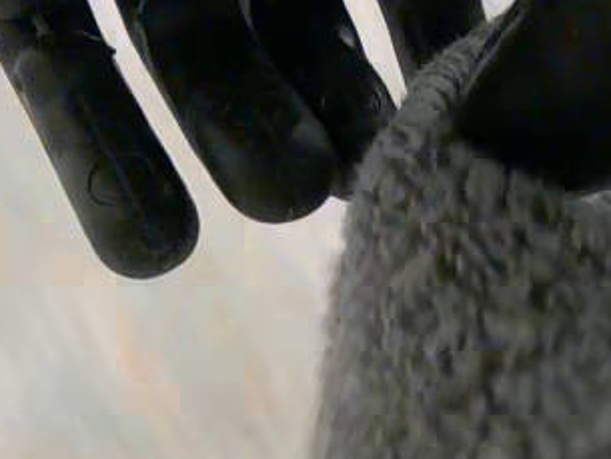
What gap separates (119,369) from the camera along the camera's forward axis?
0.477 metres

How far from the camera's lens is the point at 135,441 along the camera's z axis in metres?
0.465

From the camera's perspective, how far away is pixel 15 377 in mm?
470

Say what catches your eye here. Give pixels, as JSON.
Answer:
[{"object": "towel", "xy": [573, 457]}]

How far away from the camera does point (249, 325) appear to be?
492 mm

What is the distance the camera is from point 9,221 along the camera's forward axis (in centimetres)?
49.6

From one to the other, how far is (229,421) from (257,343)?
50 mm

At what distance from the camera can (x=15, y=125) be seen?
1.679 feet

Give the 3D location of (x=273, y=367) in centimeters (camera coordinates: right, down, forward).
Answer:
(-1.9, 8.5, 48.5)

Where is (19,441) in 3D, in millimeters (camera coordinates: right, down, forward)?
(-163, 122, 460)

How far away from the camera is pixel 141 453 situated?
46.4 cm

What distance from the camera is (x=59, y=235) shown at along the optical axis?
1.628 ft

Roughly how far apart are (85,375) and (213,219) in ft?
0.401
